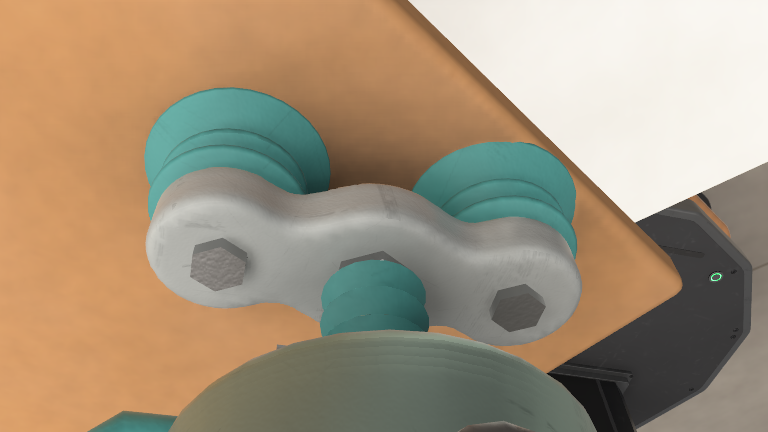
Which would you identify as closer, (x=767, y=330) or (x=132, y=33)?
(x=132, y=33)

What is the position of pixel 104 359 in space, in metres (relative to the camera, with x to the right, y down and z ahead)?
(-0.062, 0.032, 0.157)

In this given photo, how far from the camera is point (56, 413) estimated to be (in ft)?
0.55

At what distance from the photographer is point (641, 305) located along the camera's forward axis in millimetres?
152

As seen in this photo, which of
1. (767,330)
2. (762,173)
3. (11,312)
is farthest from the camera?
(767,330)

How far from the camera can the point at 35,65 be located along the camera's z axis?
11.4 cm

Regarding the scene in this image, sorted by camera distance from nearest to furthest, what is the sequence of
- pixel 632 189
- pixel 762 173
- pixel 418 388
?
pixel 418 388 < pixel 632 189 < pixel 762 173

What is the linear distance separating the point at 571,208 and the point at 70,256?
0.10m

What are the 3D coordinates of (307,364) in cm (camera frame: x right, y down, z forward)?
(-0.7, 1.4, 6.6)

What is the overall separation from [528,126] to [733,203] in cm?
133.0

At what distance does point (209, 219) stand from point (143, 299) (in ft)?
0.17

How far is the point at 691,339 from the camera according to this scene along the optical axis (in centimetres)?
114.7

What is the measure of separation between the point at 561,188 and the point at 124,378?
10.5 cm

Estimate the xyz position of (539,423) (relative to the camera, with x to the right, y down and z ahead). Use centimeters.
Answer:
(1.4, 1.9, 6.5)

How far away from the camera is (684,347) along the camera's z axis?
45.58 inches

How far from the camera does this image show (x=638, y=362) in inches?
46.26

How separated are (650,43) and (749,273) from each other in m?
0.89

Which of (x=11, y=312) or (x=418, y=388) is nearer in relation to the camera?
(x=418, y=388)

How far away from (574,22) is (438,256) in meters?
0.23

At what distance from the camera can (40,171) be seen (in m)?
0.13

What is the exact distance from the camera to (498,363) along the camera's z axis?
0.07m

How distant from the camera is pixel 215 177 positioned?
4.15 inches

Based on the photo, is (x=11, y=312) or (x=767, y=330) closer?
(x=11, y=312)
